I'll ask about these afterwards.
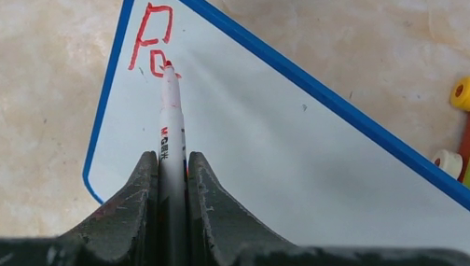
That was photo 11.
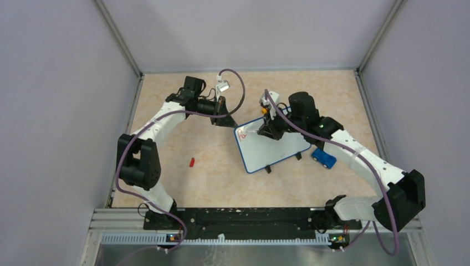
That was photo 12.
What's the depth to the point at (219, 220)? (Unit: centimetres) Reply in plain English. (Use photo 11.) 8.6 centimeters from the camera.
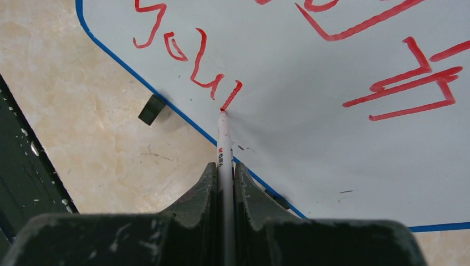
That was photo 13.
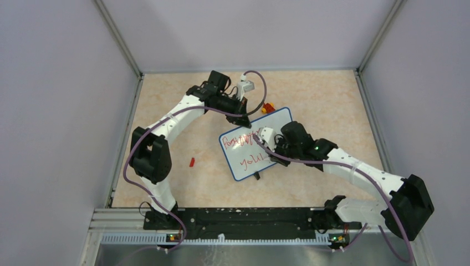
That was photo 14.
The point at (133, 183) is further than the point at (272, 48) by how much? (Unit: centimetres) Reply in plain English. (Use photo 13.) Close to 11.0 centimeters.
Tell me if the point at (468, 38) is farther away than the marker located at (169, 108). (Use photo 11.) yep
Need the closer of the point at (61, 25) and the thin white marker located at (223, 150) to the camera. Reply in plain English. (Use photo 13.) It's the thin white marker located at (223, 150).
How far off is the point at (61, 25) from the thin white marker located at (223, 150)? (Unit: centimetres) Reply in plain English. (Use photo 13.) Approximately 19.9 centimeters.
